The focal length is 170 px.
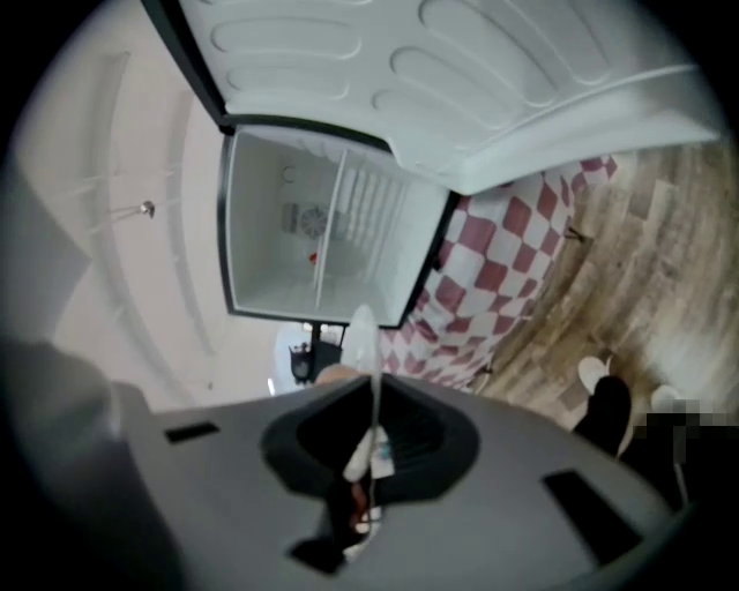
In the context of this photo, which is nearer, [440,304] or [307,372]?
[440,304]

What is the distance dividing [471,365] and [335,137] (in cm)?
73.5

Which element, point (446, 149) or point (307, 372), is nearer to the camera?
point (446, 149)

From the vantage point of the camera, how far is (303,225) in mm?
484

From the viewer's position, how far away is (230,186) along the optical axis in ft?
0.766

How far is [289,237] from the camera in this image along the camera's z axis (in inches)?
19.48

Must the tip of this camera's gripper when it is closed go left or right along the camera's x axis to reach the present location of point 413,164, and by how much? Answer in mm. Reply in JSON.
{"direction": "right", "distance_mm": 68}

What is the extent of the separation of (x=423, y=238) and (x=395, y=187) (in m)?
0.210

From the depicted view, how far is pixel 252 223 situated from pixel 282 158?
0.201 meters

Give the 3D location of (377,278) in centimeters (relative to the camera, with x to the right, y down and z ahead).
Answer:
(1.9, -4.7, 62.6)

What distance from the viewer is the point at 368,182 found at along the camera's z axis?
454 mm

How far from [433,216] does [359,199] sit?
0.237 m

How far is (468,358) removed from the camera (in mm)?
497

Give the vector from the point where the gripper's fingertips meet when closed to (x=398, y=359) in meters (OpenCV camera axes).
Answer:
(0.093, 0.163, 0.422)

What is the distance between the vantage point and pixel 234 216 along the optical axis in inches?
10.81

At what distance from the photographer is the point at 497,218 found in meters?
0.261

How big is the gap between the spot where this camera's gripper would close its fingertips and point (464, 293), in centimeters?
30.3

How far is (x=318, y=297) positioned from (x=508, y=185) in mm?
462

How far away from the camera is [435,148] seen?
19.6 cm

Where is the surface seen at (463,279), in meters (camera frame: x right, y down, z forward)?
(0.183, -0.023, 0.325)

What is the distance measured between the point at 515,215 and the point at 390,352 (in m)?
0.531

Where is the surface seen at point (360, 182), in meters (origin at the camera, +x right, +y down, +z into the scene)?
(-0.031, -0.311, 0.450)

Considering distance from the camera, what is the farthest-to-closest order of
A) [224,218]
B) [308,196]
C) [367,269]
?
[367,269] → [308,196] → [224,218]

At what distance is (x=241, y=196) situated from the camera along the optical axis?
276 millimetres

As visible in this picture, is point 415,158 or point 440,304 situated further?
point 440,304

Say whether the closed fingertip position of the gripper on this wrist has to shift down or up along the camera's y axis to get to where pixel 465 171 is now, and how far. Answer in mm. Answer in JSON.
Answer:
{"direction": "up", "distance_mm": 230}

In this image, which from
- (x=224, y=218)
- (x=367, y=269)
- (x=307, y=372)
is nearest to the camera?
(x=224, y=218)
